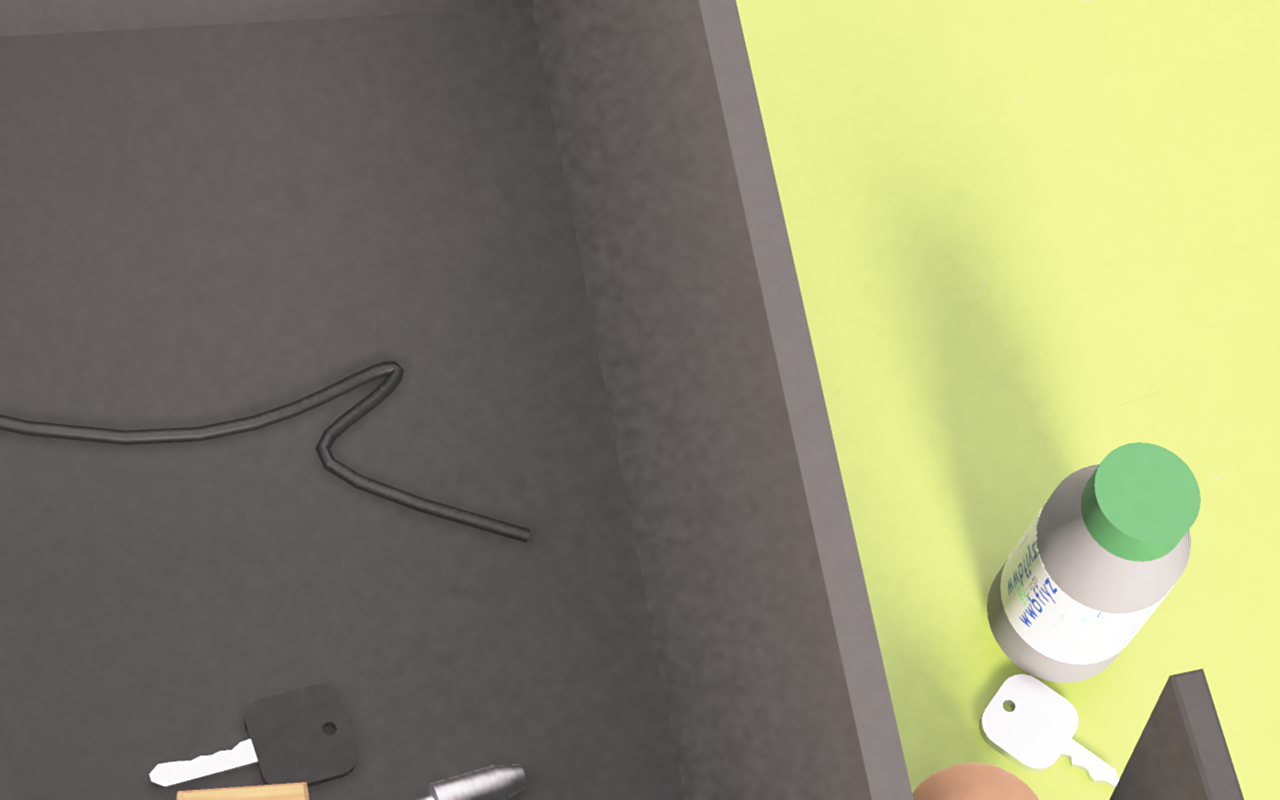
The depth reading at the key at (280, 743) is 95.8 cm.
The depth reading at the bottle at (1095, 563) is 95.8 cm.
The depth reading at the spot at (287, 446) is 100.2 cm.
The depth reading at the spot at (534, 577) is 99.7 cm.
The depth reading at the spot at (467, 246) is 104.1 cm.
